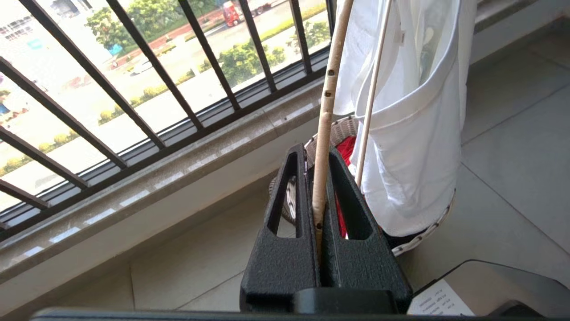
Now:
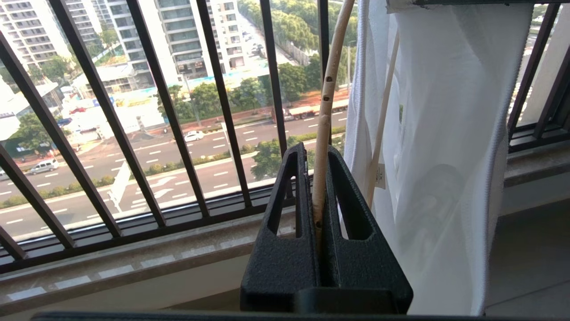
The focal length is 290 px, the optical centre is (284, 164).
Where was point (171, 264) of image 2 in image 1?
[183, 178]
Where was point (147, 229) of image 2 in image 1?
[149, 154]
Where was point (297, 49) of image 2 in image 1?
out of view
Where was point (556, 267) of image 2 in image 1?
[518, 100]
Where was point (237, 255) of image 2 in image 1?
[240, 155]
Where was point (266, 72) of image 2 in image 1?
out of view
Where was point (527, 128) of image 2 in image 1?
out of view
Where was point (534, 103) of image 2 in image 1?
out of view
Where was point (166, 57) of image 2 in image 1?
out of view
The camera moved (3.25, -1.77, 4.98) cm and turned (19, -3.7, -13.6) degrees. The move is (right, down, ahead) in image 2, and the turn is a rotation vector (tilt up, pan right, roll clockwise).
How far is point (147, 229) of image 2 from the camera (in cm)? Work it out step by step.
Match in image 1: (149, 154)
Lens distortion: small
Corrected for the turn = (149, 154) rotated by (-19, 3.7, 13.6) degrees = (163, 221)
Shift in x = 163 - 147 = 16 px
Pixels from centre = 163 - 284 = -121 px
Depth = (focal length * move right - pixels from centre * move ahead) / shift = (290 * 3.25 - (-121) * 4.98) / 16 = (942.5 - (-602.58)) / 16 = 1545.08 / 16 = 96.6 cm
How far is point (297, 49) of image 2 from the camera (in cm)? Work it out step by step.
Match in image 1: out of view, so can't triangulate
Depth ~ 79.9 cm
